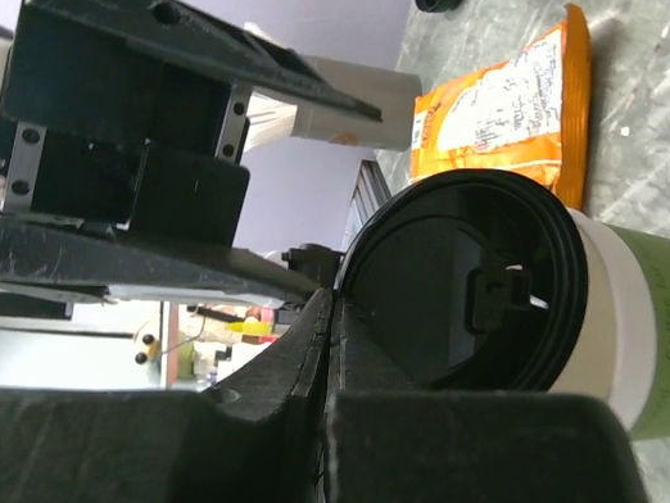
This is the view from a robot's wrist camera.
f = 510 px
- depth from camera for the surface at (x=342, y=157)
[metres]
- 0.881m
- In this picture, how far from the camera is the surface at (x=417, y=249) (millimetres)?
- 151mm
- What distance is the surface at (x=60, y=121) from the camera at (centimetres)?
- 18.8cm
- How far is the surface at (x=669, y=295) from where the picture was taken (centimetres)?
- 14.4cm
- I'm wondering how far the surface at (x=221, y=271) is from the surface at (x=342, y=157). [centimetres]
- 71.9cm
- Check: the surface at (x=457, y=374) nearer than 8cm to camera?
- No
